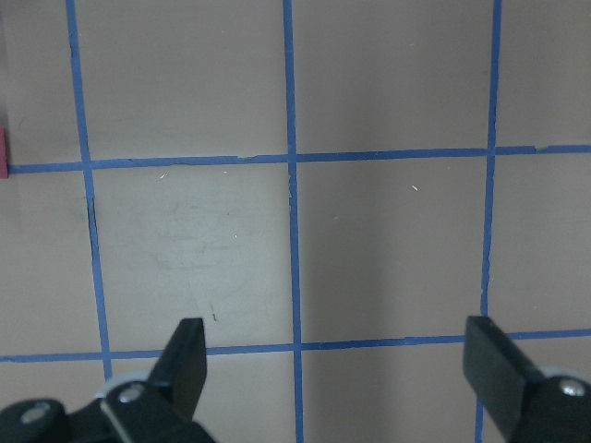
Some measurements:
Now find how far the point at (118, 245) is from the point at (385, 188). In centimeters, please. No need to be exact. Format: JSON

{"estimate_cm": 33}

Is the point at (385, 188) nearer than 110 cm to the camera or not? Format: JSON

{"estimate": true}

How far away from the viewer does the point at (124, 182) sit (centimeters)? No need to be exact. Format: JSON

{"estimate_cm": 51}

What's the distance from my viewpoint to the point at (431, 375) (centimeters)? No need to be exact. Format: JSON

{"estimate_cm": 57}

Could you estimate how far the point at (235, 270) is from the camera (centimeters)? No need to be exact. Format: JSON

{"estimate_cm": 54}

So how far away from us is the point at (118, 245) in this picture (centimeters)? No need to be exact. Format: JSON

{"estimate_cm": 52}

